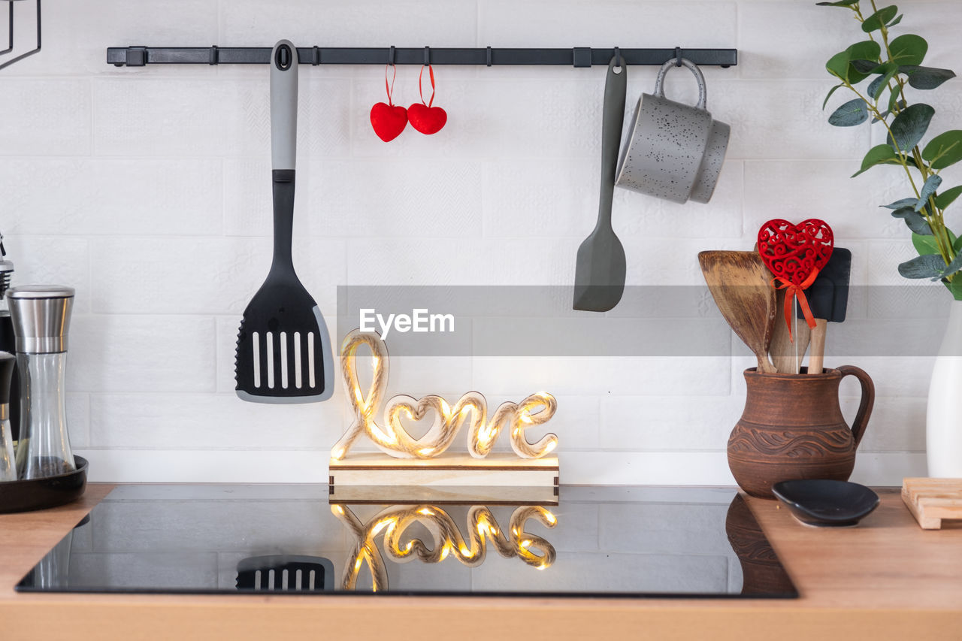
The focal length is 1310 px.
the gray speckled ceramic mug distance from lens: 125 cm.
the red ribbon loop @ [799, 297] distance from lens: 123 cm.
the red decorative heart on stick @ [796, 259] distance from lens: 123 cm.
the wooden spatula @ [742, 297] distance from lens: 125 cm.
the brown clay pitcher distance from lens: 121 cm.
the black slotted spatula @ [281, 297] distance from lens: 128 cm.
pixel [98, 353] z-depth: 133 cm.
